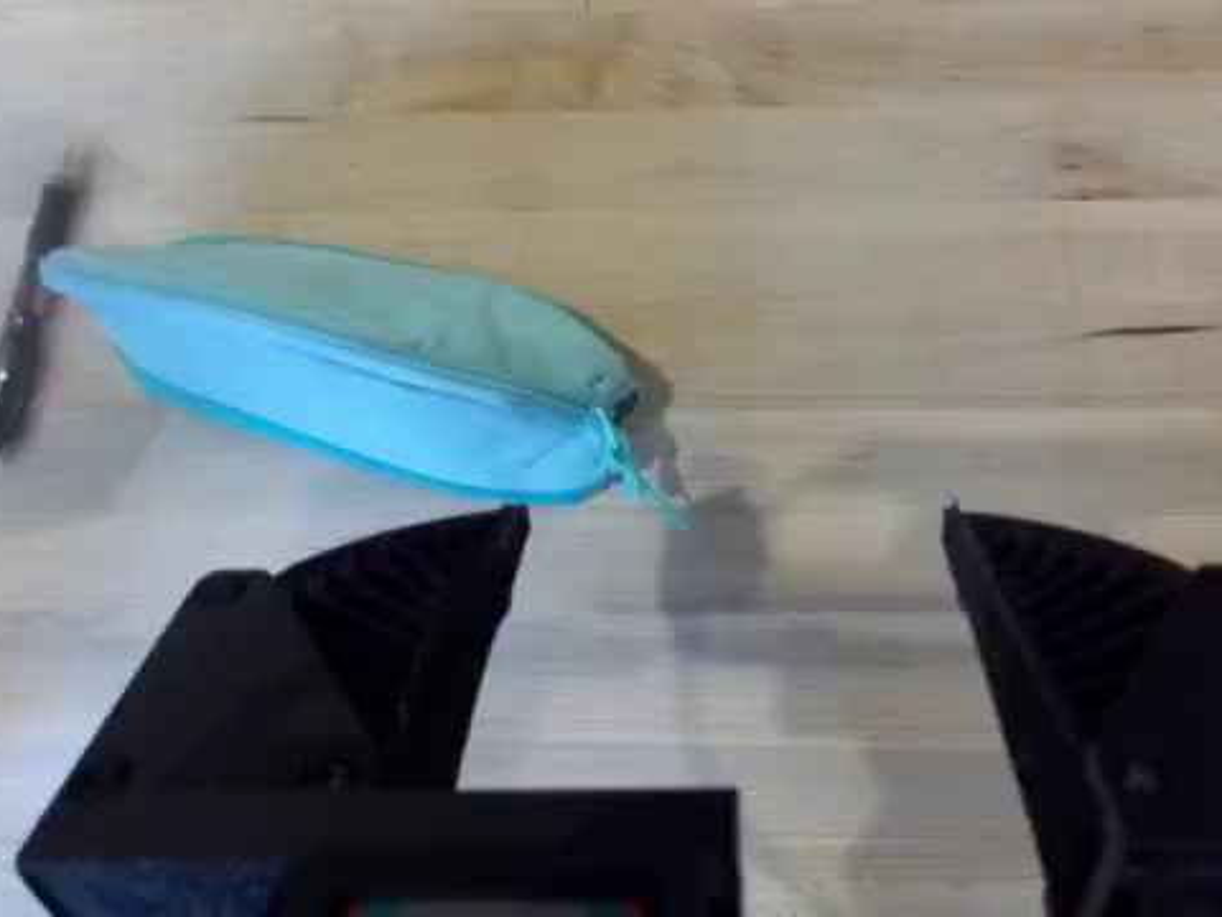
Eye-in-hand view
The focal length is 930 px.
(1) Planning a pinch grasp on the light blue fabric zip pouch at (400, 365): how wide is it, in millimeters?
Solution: About 86 millimeters.
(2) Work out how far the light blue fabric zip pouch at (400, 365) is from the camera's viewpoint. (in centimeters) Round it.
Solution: About 32 centimeters.
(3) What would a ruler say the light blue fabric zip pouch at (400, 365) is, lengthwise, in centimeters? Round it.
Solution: About 22 centimeters.
